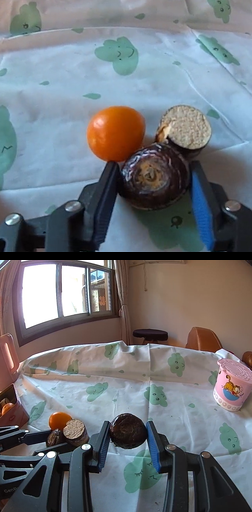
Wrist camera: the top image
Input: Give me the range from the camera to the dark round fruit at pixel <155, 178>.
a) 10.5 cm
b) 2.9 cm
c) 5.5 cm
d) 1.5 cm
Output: a
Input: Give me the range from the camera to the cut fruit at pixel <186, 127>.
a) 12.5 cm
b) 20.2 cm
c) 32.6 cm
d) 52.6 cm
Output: a
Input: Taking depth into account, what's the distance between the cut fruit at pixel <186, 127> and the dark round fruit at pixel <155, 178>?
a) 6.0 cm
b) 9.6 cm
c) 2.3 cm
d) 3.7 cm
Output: d
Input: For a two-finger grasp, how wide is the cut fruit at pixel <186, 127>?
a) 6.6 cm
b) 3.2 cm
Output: b
